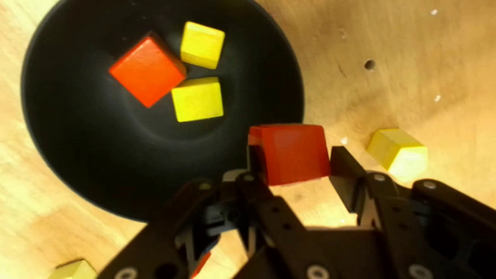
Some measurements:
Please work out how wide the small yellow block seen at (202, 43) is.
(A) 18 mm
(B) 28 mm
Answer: B
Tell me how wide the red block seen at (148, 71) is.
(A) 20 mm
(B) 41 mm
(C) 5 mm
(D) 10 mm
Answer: B
